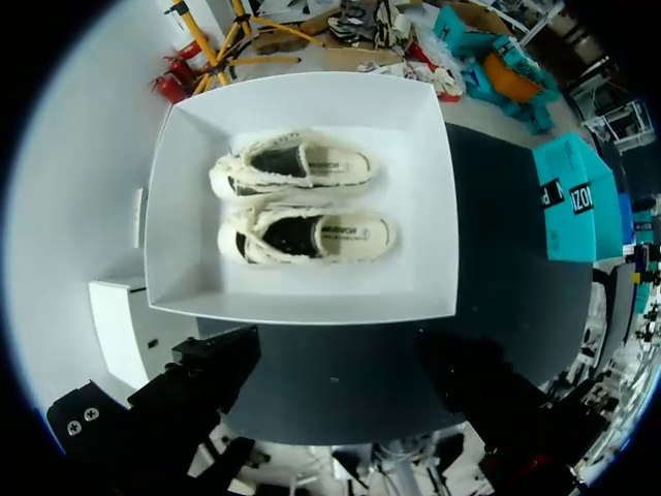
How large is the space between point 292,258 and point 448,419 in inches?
19.61

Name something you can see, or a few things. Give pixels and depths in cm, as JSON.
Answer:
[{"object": "shoes", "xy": [294, 236], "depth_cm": 29.0}, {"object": "white shoebox", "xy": [435, 208], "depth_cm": 26.1}]

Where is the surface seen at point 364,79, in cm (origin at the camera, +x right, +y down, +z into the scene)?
(3.6, -22.7, 21.5)

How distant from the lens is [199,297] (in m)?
0.298

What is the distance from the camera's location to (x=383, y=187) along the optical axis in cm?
34.4

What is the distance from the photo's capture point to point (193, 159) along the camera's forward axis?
0.282 metres

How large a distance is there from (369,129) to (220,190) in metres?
0.270

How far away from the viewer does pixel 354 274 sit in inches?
13.64

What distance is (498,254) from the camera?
1.152 feet

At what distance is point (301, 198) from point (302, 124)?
0.147m

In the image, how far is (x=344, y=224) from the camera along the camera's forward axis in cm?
31.2

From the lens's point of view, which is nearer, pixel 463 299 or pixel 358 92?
pixel 358 92

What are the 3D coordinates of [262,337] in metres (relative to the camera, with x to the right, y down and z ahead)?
(-0.129, 0.146, 0.351)

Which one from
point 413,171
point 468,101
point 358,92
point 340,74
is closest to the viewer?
point 340,74

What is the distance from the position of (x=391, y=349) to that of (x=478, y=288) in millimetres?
202

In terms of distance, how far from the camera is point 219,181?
0.289m

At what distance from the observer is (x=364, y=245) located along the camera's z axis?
30.9 centimetres

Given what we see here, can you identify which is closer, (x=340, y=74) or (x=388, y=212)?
(x=340, y=74)
